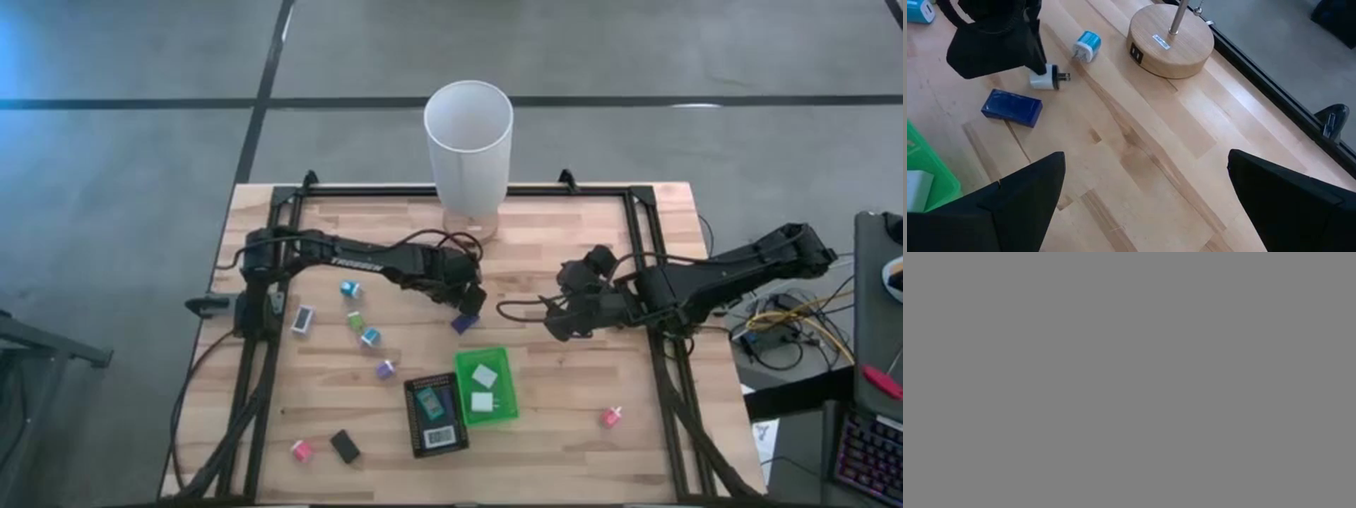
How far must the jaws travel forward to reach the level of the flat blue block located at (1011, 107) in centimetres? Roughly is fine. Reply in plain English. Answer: 17 cm along the approach axis.
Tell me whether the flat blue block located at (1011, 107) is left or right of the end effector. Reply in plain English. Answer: Hmm, left.
